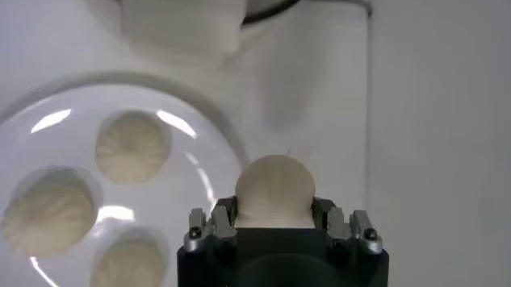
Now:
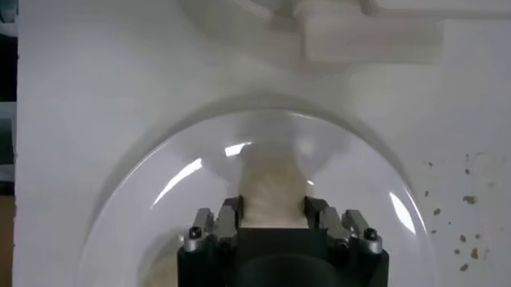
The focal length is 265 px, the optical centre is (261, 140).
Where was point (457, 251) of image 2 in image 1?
hidden
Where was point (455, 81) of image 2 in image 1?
[277, 101]
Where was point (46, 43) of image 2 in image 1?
out of view
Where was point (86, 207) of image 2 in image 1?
out of view
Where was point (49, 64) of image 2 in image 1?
out of view
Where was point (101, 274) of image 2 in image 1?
out of view
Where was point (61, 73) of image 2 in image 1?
out of view
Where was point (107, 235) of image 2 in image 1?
out of view
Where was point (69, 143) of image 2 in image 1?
out of view
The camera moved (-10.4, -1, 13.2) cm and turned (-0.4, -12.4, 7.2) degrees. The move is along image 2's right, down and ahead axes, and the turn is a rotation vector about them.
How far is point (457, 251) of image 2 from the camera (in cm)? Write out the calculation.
Same point in image 1: hidden, so can't triangulate
Depth by eye ≈ 27.7 cm
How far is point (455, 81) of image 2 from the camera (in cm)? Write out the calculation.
Same point in image 1: (277, 101)
Lens distortion: small
Corrected for the turn = (277, 101) rotated by (0.4, 12.4, -7.2) degrees = (331, 92)
Parallax in x = 331 - 455 = -124 px
Pixels from centre = 331 - 261 = 70 px
Depth = (focal length * move right - pixels from centre * move ahead) / parallax = (265 * (-10.4) - 70 * 13.2) / (-124) = (-2756 - 924) / (-124) = -3680 / (-124) = 29.7 cm
